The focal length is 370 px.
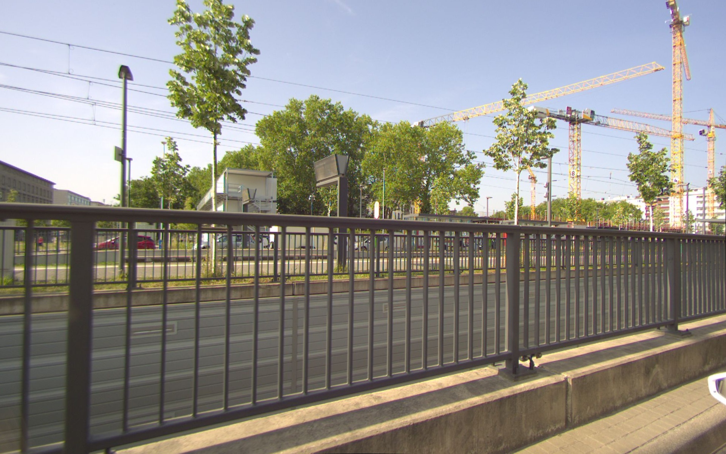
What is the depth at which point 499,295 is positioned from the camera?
10743 millimetres

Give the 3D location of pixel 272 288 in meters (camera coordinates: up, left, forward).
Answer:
(-1.13, 1.86, 7.43)

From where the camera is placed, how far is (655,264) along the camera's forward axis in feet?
12.3

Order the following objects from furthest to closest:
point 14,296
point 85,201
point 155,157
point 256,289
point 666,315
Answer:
point 155,157, point 256,289, point 14,296, point 666,315, point 85,201

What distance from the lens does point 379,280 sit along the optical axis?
868cm

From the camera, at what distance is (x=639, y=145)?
60.7 feet

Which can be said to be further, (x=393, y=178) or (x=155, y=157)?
(x=393, y=178)

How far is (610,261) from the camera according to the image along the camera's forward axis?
128 inches

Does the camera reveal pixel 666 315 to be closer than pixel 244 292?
Yes

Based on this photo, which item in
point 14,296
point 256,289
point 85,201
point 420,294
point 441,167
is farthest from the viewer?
point 441,167

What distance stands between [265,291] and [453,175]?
143 ft

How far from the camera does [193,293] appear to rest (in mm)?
6656

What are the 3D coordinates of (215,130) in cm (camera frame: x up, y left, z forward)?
(209, 329, 815)

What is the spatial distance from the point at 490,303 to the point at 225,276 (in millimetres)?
7195

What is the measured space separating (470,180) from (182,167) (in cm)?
3984

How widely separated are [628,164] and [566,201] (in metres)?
25.0

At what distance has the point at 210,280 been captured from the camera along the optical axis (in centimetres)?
782

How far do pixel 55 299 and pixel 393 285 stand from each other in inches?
247

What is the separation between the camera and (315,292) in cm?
786

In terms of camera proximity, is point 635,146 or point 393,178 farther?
point 393,178

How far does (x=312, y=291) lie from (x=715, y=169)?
28.9m

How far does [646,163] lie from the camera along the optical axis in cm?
1762

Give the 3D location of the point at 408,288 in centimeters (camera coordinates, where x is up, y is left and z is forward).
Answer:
(-137, -104, 907)
